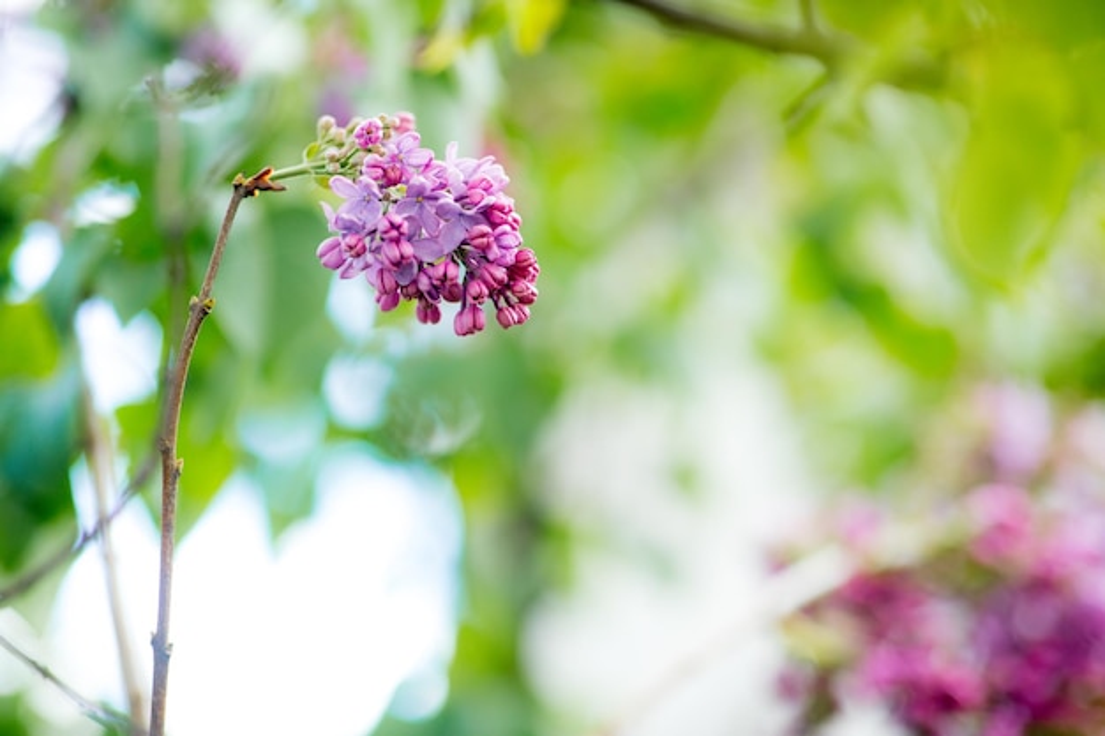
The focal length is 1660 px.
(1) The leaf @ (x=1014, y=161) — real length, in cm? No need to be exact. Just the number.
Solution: 8
